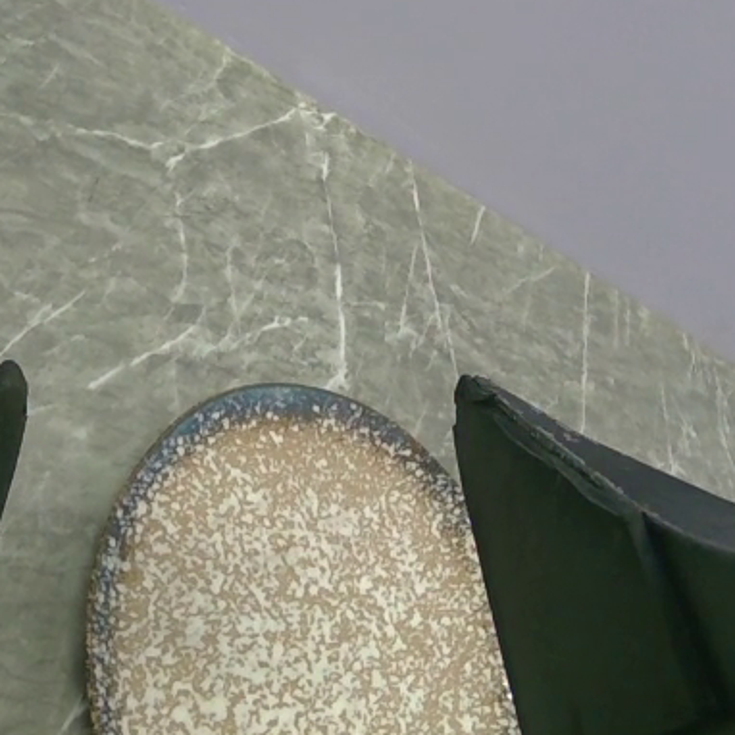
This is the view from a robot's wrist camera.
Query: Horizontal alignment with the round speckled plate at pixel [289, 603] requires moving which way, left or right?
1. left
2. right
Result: 2.
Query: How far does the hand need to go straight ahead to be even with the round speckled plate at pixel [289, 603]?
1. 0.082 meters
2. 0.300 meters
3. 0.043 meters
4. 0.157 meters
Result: 3.
